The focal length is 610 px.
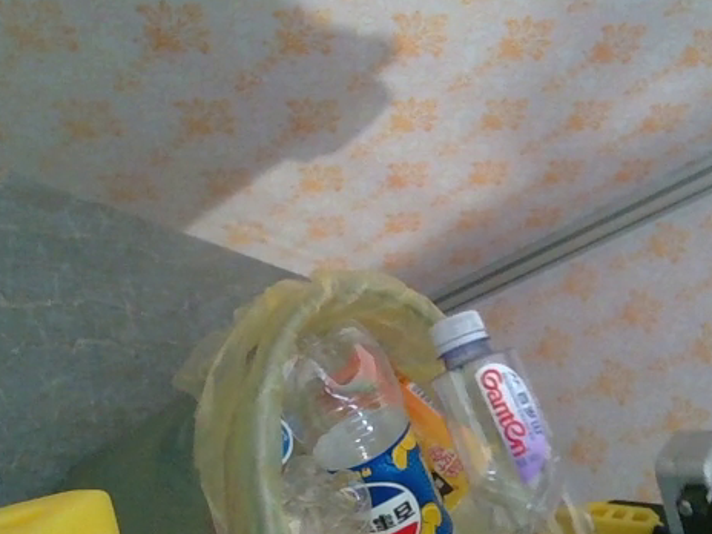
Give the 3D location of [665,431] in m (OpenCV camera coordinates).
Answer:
(0.365, 0.195, 0.679)

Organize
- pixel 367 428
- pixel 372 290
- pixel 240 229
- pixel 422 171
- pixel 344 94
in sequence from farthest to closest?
pixel 240 229, pixel 422 171, pixel 344 94, pixel 372 290, pixel 367 428

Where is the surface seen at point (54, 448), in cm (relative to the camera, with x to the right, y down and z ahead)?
(-23.6, 14.3, 48.6)

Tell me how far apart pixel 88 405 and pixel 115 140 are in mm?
231

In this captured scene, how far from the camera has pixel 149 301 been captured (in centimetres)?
61.4

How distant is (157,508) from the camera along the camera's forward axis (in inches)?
14.10

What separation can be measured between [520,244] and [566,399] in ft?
0.724

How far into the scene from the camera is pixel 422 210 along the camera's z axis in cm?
72.6

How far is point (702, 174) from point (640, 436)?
1.074 feet

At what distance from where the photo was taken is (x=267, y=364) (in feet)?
0.994

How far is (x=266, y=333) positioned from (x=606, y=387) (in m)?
0.566

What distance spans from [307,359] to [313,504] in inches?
2.80

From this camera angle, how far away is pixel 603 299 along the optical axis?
77.1 cm

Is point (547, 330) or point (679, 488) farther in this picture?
point (547, 330)

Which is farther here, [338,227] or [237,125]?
[338,227]

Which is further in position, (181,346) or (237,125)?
(181,346)

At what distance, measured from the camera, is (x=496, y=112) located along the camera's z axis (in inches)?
23.26

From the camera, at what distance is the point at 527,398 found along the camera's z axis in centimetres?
31.7

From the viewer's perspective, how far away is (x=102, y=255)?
0.596 meters

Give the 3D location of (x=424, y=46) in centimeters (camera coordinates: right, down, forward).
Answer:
(5.8, -18.5, 50.7)

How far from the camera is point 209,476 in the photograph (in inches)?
11.36

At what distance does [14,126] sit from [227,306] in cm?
27.0

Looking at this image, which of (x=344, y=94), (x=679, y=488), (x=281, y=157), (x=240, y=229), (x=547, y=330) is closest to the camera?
(x=679, y=488)
